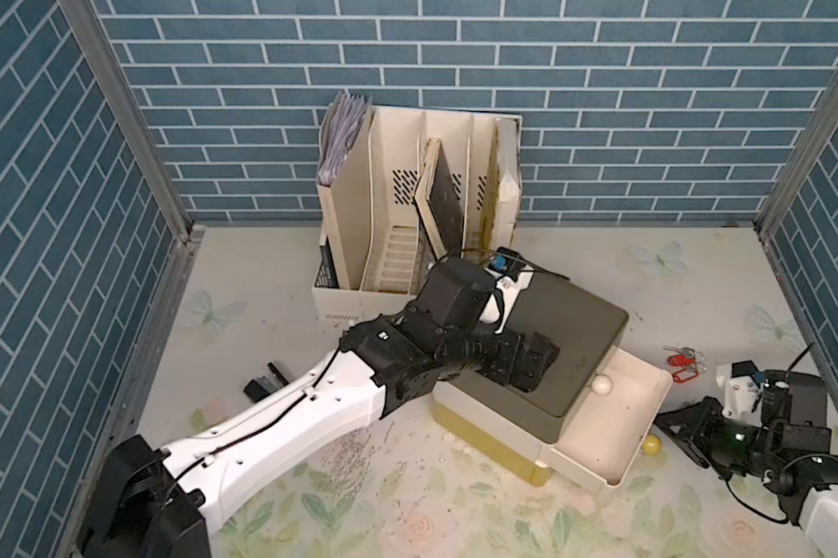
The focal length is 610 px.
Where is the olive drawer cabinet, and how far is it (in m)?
(519, 429), 0.798 m
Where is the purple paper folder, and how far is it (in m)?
(335, 148), 0.908 m
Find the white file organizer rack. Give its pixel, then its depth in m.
(415, 191), 0.992 m
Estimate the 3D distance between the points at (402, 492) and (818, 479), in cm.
53.5
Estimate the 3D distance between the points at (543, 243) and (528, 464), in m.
0.500
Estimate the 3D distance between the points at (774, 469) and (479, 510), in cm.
40.8
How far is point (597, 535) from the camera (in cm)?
85.6
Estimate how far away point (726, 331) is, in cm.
108.2
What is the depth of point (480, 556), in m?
0.838
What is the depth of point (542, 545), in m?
0.847
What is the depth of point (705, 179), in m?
1.196
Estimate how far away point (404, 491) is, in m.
0.894
